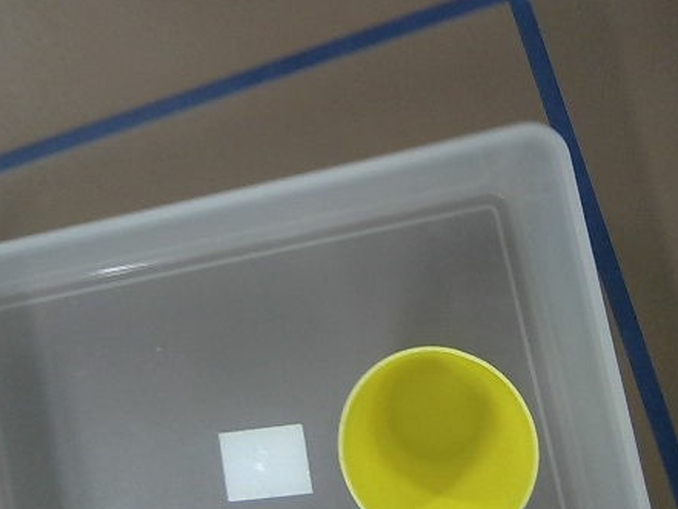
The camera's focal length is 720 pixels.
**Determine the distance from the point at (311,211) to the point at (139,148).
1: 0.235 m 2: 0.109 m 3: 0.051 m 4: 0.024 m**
2

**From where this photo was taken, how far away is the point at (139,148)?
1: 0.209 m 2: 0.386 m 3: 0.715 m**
2

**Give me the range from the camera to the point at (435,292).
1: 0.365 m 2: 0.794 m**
1

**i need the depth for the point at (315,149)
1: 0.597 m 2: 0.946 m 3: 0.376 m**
3

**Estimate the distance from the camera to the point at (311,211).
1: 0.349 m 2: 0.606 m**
1

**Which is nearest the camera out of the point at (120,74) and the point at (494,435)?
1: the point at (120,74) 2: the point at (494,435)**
2

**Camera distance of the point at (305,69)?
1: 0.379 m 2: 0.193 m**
1

